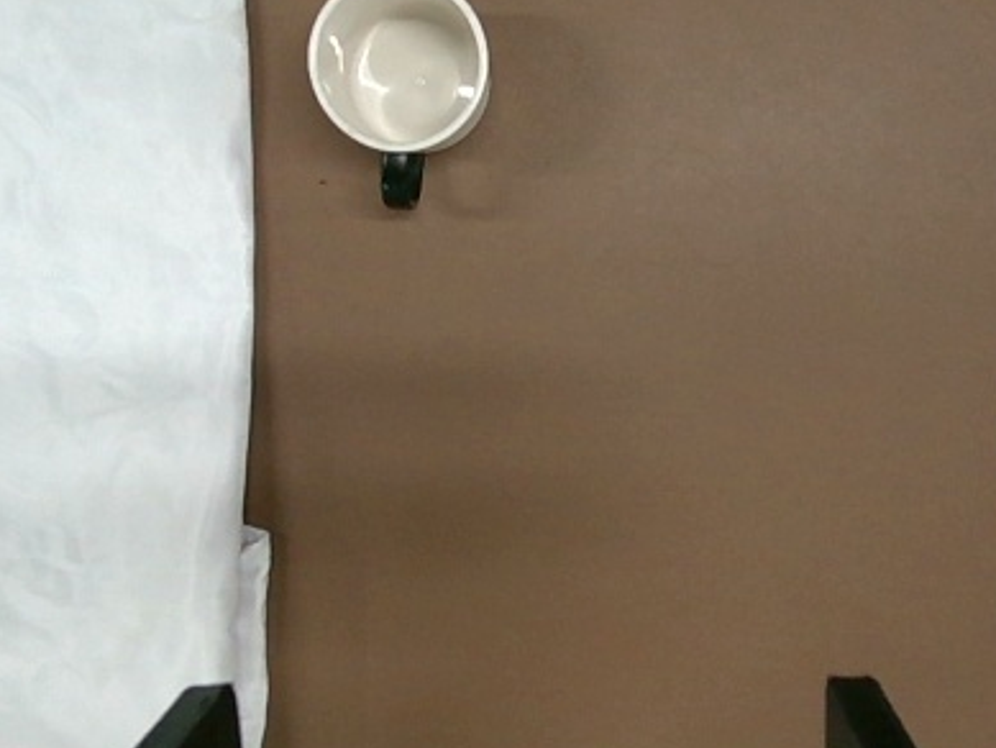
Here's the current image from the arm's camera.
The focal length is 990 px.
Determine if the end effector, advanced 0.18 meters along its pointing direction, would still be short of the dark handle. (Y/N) Y
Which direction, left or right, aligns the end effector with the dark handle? left
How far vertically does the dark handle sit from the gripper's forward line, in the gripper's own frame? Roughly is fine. 0.11 meters up
